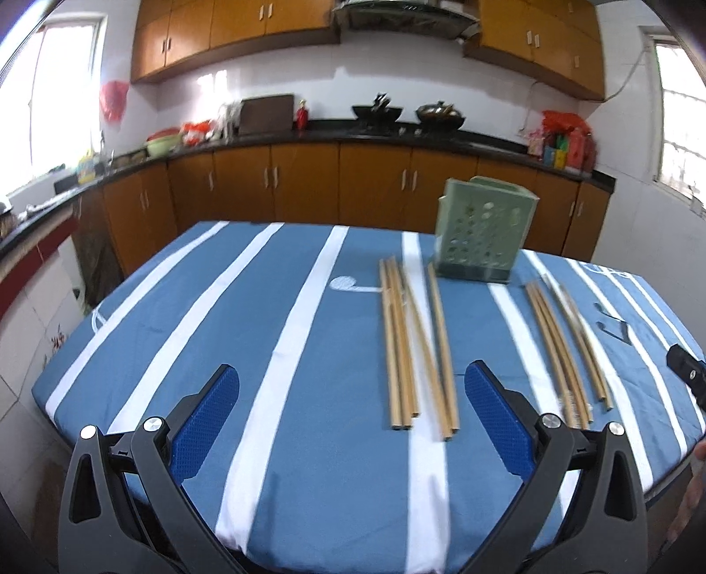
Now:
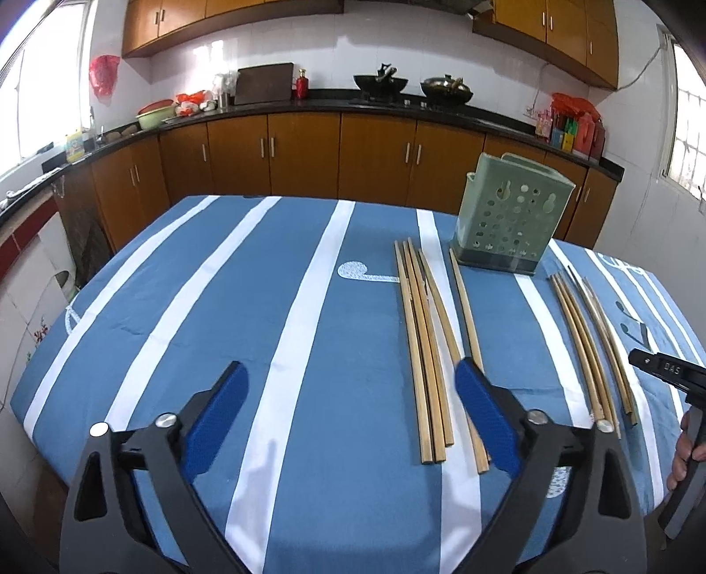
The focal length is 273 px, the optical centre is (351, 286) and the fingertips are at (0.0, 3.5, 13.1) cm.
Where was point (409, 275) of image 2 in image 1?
[390, 286]
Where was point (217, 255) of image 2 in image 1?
[228, 272]
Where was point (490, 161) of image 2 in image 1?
[456, 185]
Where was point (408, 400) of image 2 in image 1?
[382, 381]
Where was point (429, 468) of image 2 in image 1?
[398, 432]
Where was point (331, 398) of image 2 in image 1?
[318, 382]
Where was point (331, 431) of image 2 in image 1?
[316, 407]
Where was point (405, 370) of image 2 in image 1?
[381, 359]
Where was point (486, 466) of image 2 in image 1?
[451, 433]
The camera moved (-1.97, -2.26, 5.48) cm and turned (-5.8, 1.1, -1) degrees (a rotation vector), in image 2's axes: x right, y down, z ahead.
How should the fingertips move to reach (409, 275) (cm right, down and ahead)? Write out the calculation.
Match in image 1: (390, 286)
Lens distortion: small
Corrected for the turn = (390, 286) rotated by (5.8, -1.1, 1) degrees = (385, 259)
Disparity in x = 385 - 409 = -24 px
Pixels from centre = 385 - 351 = 34 px
Depth = (focal length * move right - pixels from centre * move ahead) / disparity = (273 * (-1.97) - 34 * 5.48) / (-24) = (-537.81 - 186.32) / (-24) = -724.13 / (-24) = 30.2 cm
Right of the camera = (x - centre x) * depth / focal length = (409 - 351) * 30.2 / 273 = 6.4 cm
Down from the camera = (y - centre y) * depth / focal length = (275 - 286) * 30.2 / 273 = -1.2 cm
Offset = (right, down, depth) - fingertips = (6.4, -1.2, 30.2) - (0.0, 3.5, 13.1) = (6.4, -4.7, 17.1) cm
Between the fingers? no
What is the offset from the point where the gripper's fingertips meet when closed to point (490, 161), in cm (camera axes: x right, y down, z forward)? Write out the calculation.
Match in image 1: (456, 185)
Lens distortion: too large to triangulate
Depth: about 23.4 cm
Right of the camera: about 14.3 cm
Down from the camera: about -12.9 cm
Offset = (right, down, depth) - fingertips = (14.3, -12.9, 23.4) - (0.0, 3.5, 13.1) = (14.3, -16.4, 10.3) cm
Between the fingers? no
